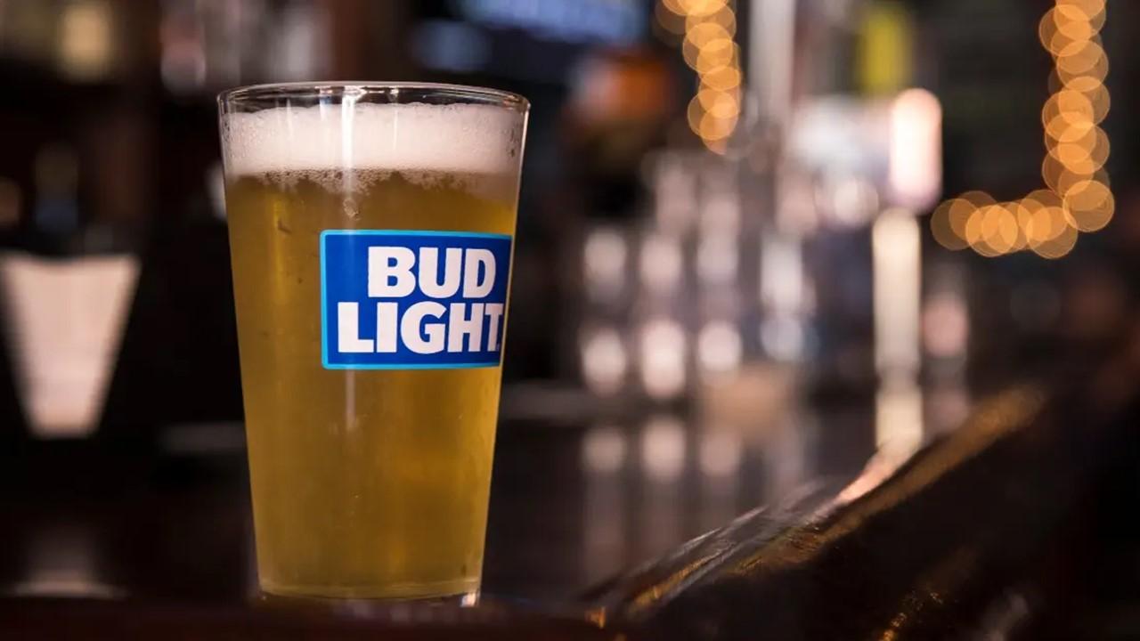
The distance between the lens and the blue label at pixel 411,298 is 0.663 metres.
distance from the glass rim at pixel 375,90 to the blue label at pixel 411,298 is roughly 0.061 metres
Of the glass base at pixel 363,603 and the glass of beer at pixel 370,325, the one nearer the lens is the glass base.
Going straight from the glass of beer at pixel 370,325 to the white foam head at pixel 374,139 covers 0.055 metres.
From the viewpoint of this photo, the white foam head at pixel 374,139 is 0.670 metres away.
